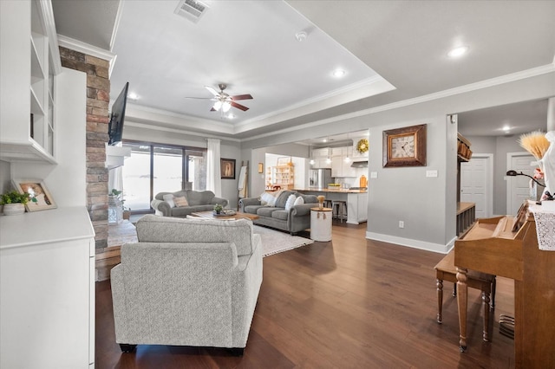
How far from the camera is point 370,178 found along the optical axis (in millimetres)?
4676

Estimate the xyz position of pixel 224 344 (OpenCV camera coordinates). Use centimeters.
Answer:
(-34, 101, 148)

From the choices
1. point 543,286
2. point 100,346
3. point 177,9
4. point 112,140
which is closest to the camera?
point 543,286

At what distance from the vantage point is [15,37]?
3.63ft

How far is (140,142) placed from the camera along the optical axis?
6.07 meters

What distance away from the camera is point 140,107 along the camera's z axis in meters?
5.30

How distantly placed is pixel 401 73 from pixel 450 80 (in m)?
0.79

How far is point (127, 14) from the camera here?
2.35 metres

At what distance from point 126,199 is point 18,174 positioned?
482 centimetres

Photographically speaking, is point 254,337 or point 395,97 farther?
point 395,97

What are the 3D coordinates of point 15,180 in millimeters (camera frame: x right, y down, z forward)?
(-2070, -31, 1858)

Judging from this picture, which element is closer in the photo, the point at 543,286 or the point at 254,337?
the point at 543,286

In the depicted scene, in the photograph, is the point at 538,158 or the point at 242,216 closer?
the point at 538,158

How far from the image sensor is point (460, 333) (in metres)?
1.59

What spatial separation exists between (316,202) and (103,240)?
3.81 meters

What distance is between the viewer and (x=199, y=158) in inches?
286

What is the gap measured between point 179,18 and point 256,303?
2.91 metres

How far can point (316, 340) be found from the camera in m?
1.68

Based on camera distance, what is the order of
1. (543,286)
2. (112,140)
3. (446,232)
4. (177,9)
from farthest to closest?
(446,232)
(112,140)
(177,9)
(543,286)

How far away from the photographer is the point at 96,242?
2551 millimetres

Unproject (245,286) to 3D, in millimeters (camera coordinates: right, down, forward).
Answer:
(-195, 629, 1453)

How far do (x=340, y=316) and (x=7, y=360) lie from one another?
1960 millimetres

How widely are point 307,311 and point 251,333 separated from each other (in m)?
0.54
